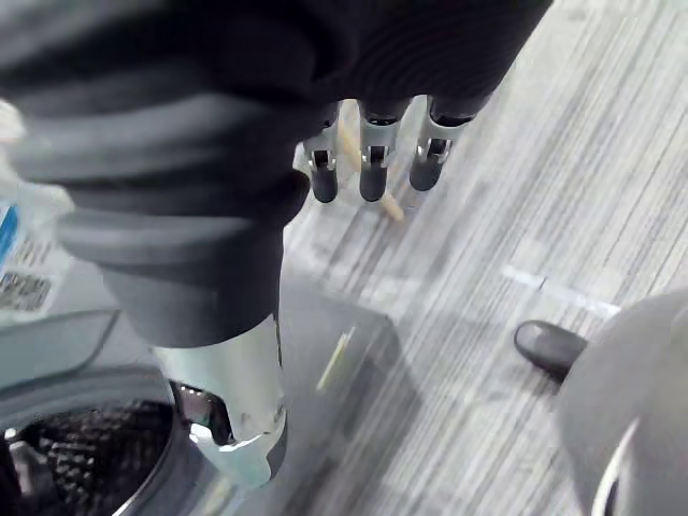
What is the depth value of pixel (489, 153)? [cm] Format: JSON
Answer:
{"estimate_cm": 61.1}
What is the depth value of pixel (58, 385)? [cm] Format: JSON
Answer:
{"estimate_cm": 21.6}
What is the depth value of pixel (630, 230)? [cm] Format: JSON
Answer:
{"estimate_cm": 48.7}
What is the depth value of pixel (349, 194)? [cm] Format: JSON
Answer:
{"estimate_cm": 74.7}
What is the depth value of pixel (68, 404)? [cm] Format: JSON
Answer:
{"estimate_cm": 22.5}
What is the depth value of pixel (72, 410)? [cm] Format: JSON
Answer:
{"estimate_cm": 23.0}
How long would a straight line from pixel (72, 410) to pixel (68, 404) be? [cm] Format: JSON
Answer:
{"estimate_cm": 0.7}
How much distance separates the camera from pixel (503, 161)? [cm] Format: JSON
Answer:
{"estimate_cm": 59.6}
